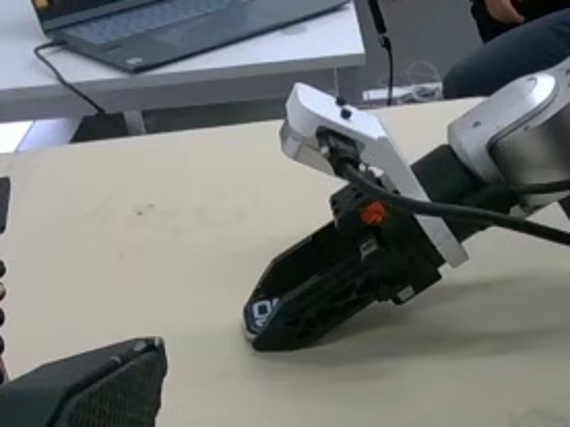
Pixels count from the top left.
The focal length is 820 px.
[INFO] viewer distance to the spot at pixel <428, 357>: 0.396 m
[INFO] the spot at pixel <308, 362> / the spot at pixel <554, 349> distance: 0.123 m
[INFO] distance camera to the spot at pixel <176, 308>: 0.467 m
